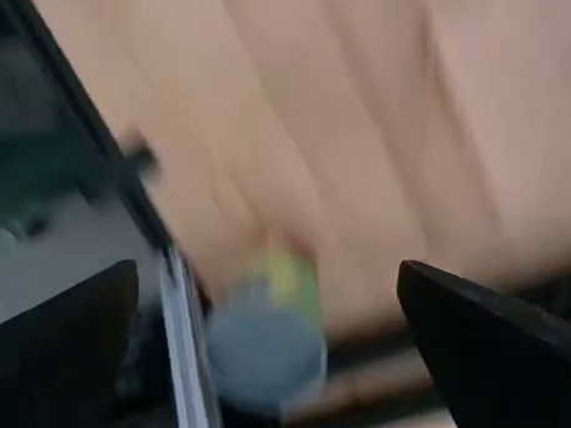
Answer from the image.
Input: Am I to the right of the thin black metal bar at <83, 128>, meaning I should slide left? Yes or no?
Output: Yes.
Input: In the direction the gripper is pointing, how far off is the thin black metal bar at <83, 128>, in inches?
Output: 6.7 inches.
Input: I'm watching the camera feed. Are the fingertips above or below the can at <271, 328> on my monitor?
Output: Above.
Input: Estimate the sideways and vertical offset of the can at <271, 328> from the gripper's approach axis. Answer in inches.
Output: Right 0.3 inches and down 2.9 inches.
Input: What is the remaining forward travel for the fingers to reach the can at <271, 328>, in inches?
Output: 2.9 inches.
